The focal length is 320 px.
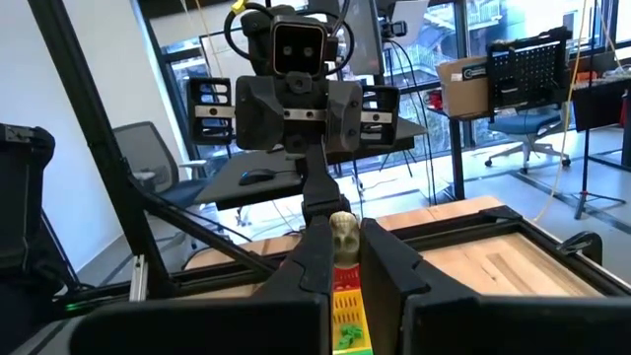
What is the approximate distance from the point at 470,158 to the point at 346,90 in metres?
3.570

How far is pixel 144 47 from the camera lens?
3144mm

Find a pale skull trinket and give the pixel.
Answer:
(343, 235)

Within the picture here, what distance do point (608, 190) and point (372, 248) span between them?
3097 mm

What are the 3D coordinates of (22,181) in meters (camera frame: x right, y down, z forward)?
(-0.599, 0.010, 0.630)

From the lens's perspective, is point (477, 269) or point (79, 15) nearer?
point (477, 269)

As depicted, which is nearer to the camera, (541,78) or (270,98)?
(270,98)

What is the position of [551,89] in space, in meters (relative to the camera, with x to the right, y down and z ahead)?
(1.477, -0.563, 2.028)

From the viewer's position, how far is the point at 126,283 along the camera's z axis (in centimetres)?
68.8

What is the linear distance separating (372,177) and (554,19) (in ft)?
8.097

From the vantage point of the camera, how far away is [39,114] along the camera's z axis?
241.5cm

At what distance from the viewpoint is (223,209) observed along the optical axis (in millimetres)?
1056

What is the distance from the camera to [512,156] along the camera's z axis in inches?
130.53

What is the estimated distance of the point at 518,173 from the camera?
2.937 meters

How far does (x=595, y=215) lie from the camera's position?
6.849ft

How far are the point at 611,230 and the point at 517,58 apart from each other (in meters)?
1.192

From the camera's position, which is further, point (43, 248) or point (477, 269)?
point (43, 248)

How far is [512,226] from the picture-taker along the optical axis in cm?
62.3
